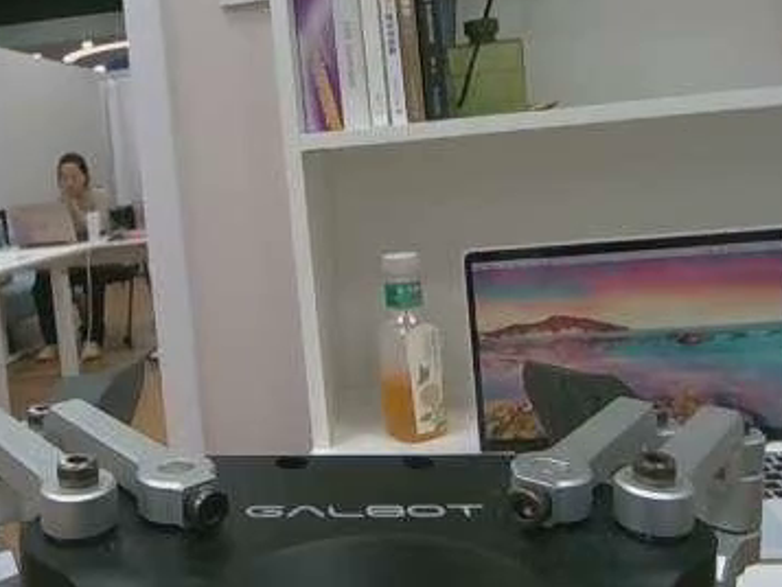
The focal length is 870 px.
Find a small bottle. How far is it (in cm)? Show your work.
Position in the image: (408, 344)
Opposite edges: (379, 348), (440, 345)
Apparent size = sqrt((440 - 379)^2 + (348 - 345)^2) = 61 px
Physical size: about 6.7 cm
Depth = focal length * physical size / apparent size = 870 * 6.7 / 61 = 95.6 cm
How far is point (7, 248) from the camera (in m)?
4.640
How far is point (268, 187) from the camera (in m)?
1.193
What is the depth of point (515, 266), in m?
0.825
